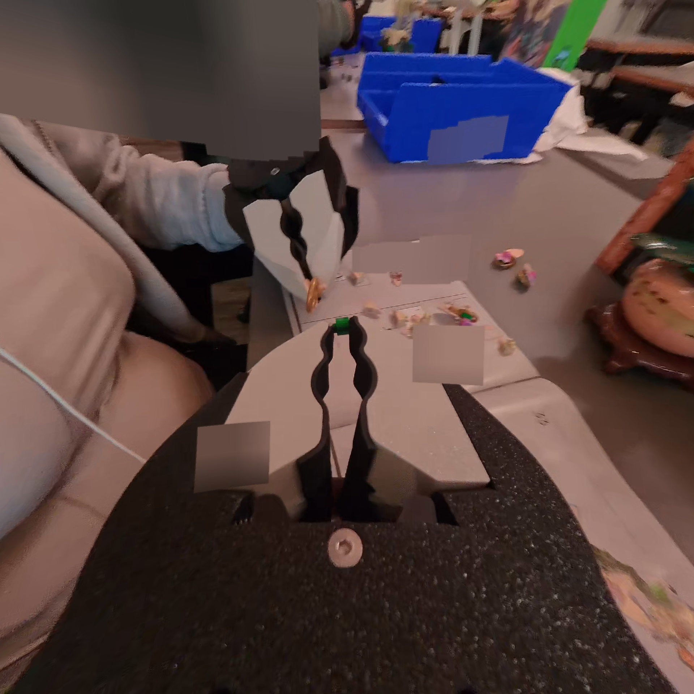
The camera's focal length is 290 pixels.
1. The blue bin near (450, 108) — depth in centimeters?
43.3 cm
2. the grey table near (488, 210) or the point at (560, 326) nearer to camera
the point at (560, 326)
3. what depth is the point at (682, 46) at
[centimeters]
156.4 cm
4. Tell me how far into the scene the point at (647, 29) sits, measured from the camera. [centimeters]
202.6 cm
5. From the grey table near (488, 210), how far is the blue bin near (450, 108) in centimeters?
17.4 cm
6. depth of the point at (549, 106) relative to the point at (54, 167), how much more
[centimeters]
25.1 cm
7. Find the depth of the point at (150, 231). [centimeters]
33.0 cm
